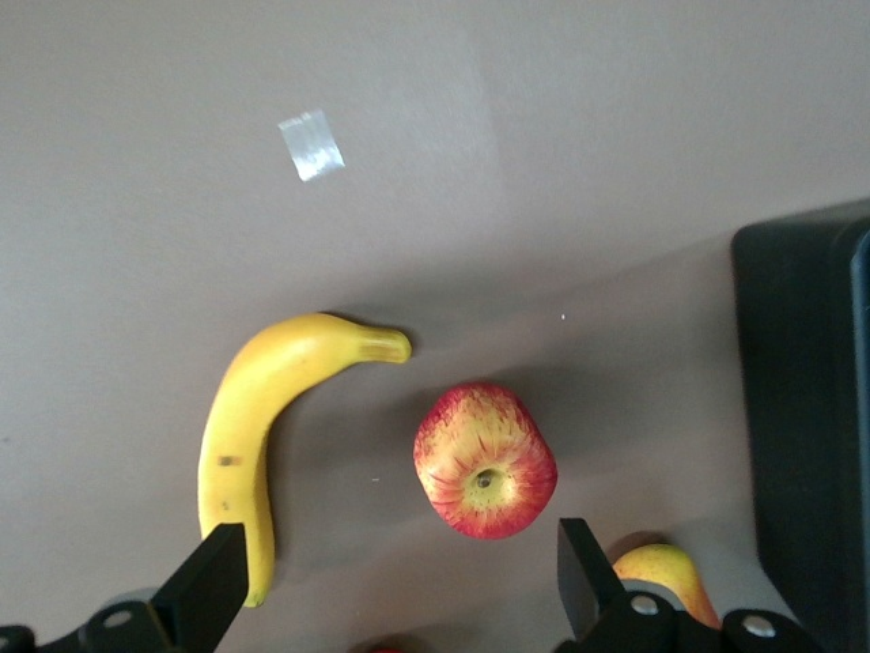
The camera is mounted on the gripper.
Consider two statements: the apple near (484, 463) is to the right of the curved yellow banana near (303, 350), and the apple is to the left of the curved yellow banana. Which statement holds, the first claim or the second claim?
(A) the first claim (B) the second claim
A
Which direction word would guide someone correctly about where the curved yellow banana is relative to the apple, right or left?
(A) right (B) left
B
